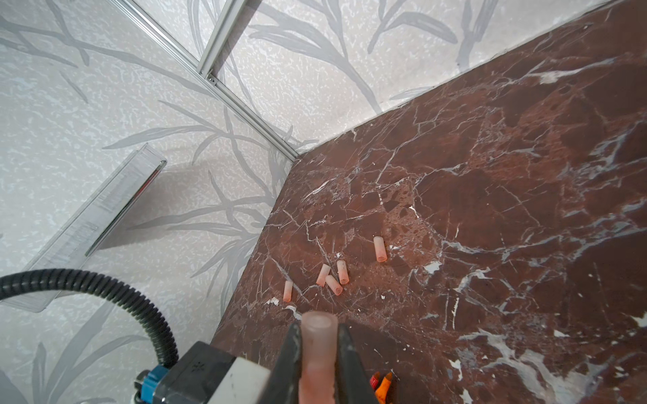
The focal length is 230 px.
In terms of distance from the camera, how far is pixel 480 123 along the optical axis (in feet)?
1.16

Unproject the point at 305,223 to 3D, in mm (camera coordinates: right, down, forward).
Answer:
(-25, 48, 575)

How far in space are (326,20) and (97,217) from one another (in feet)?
2.02

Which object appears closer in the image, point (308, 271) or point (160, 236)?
point (308, 271)

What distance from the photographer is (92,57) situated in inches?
22.49

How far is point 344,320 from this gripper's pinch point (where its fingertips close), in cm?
28.4

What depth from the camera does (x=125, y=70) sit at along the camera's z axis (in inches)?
24.04

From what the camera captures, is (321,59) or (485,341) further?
(321,59)

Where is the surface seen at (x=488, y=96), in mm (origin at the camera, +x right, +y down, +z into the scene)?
(283, -164, 371)

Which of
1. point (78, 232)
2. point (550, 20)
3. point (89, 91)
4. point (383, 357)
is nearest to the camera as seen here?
point (383, 357)

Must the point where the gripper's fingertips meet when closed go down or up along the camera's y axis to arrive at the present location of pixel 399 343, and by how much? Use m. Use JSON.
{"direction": "down", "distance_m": 0.109}

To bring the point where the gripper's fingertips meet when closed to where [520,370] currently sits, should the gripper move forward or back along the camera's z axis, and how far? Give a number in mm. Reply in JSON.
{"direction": "forward", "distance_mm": 102}

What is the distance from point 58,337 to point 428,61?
38.04 inches

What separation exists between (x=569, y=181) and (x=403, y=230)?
0.18m

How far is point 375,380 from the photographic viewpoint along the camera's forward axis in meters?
0.27

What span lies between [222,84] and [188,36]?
5.48 inches

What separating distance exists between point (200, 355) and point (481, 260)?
288mm

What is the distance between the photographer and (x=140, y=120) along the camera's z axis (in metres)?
0.62

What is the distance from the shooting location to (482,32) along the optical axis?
0.41 meters

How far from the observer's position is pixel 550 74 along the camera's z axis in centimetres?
31.6

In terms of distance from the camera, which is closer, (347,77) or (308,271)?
(308,271)

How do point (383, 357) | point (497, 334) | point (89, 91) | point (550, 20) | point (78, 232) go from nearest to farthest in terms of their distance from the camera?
point (497, 334)
point (383, 357)
point (550, 20)
point (78, 232)
point (89, 91)

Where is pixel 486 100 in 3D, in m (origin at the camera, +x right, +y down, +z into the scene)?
(0.278, -0.156, 0.368)

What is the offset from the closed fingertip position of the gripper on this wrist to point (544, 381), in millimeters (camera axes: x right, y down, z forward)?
(188, 84, 90)

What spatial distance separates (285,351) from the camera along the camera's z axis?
0.241 ft

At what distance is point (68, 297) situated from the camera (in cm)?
50.3
